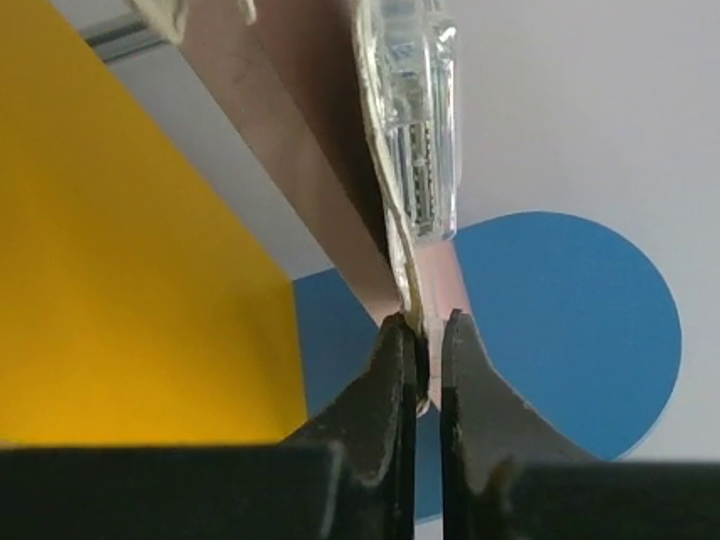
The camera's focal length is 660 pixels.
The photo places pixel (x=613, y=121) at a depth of 579 mm.
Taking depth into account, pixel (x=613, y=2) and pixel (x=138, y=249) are 481 mm apart.
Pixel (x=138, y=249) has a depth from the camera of 317 mm.
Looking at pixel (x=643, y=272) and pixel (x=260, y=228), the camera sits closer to pixel (x=643, y=272).
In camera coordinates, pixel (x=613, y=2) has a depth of 572 mm.
